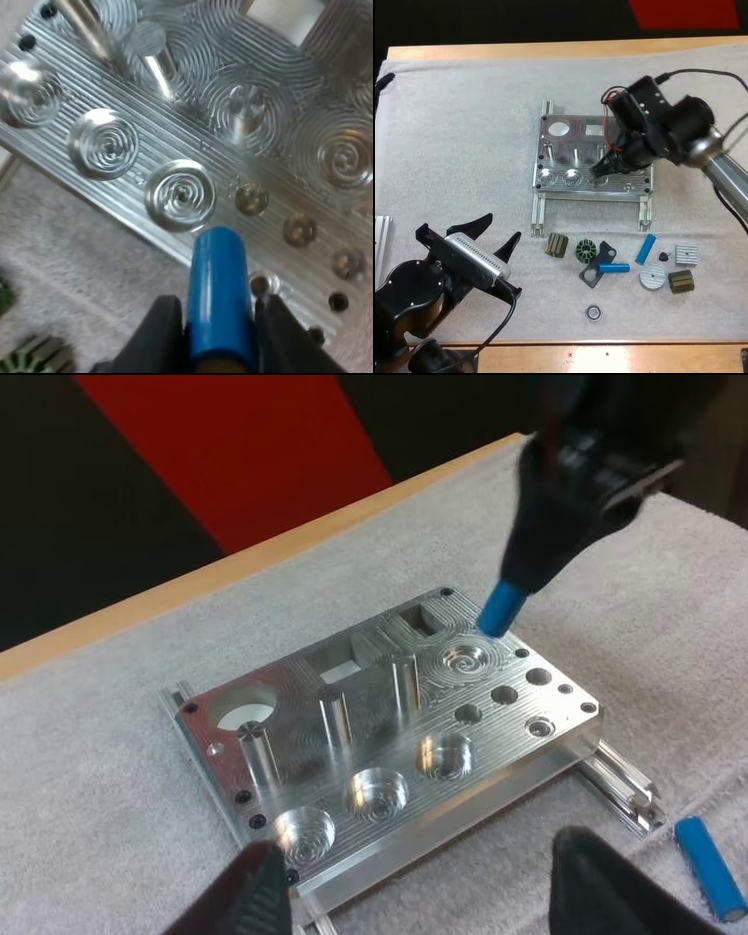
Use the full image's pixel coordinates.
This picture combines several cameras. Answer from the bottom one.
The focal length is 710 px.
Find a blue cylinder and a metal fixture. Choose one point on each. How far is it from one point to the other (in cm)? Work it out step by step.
Blue cylinder: at (502, 607), depth ≈ 32.4 cm
Metal fixture: at (350, 727), depth ≈ 48.0 cm
Difference across the image ≈ 10.2 cm
Depth difference = 48.0 − 32.4 = 15.6 cm
Straight-line distance = √(difference across the image² + depth difference²) = √(10.2² + 15.6²) = 18.6 cm
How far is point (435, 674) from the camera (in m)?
0.511
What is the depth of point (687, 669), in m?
0.561
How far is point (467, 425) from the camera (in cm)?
125.1
